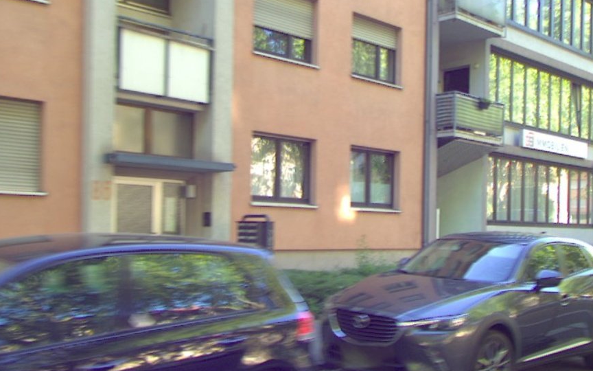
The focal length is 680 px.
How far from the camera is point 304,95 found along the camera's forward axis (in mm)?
14319

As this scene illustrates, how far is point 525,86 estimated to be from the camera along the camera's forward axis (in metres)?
21.5

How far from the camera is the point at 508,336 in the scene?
20.9 feet

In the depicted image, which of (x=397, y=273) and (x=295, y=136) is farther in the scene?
(x=295, y=136)

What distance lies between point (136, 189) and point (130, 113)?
12.0 ft

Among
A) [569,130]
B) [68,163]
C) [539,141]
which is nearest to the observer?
[68,163]

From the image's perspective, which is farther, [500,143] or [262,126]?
[500,143]

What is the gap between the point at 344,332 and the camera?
6.56 meters

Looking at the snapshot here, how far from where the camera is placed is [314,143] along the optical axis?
1461cm

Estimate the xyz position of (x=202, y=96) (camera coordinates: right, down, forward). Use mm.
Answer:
(-1692, -1518, 12228)

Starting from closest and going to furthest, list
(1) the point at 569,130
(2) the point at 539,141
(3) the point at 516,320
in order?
1. (3) the point at 516,320
2. (2) the point at 539,141
3. (1) the point at 569,130

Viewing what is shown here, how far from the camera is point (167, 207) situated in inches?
484

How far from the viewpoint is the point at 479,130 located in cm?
1777

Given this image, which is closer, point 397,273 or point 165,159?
point 397,273

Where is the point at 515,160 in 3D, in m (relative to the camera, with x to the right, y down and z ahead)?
(6.57, -0.71, 21.09)

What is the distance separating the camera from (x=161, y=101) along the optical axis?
12127mm

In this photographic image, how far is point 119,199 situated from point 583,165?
57.1 ft

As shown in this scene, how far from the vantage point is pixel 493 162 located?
797 inches

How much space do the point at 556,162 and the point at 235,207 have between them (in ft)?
45.3

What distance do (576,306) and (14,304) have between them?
5969 millimetres

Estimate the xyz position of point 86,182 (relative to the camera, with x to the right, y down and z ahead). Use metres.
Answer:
(-3.36, -0.05, 10.69)

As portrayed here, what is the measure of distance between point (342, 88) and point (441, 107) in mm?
3399

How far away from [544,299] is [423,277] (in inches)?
50.0
